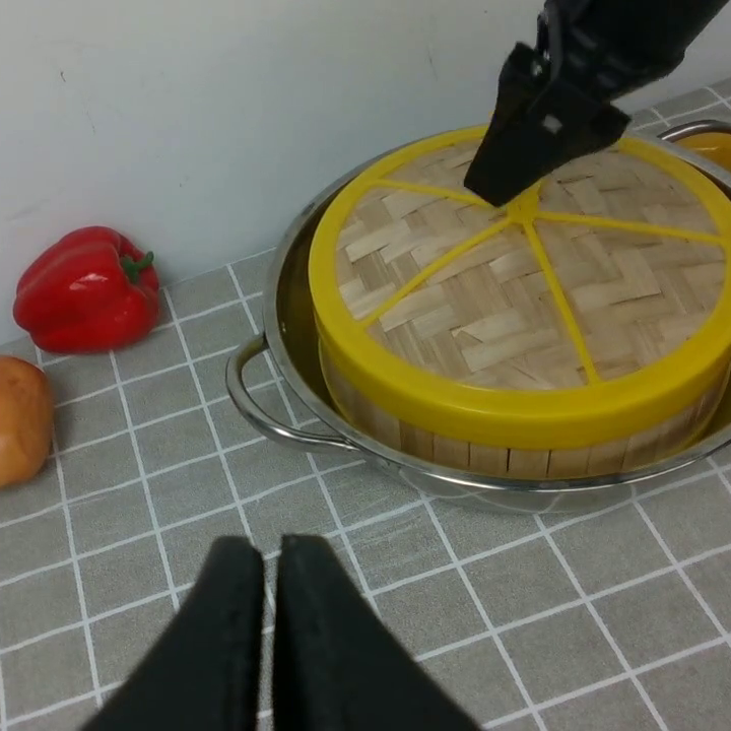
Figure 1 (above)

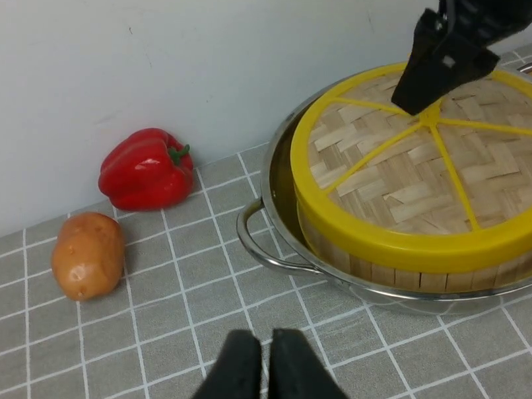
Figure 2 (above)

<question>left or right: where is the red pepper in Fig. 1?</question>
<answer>left</answer>
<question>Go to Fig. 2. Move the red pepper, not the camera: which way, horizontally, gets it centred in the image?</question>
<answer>right</answer>
